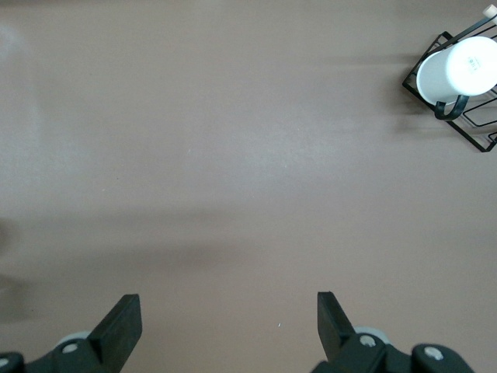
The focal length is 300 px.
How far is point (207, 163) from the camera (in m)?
0.588
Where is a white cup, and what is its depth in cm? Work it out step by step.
Position in the image: (463, 69)
Opposite edges: (451, 46), (466, 95)
Apparent span = √((466 - 451)² + (95 - 46)²) = 51 px
Real span ≈ 7.7 cm
Distance from the camera = focal length × real span / apparent span = 300 × 7.7 / 51 = 45.3 cm
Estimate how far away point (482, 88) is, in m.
0.434
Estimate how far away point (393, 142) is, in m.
0.596
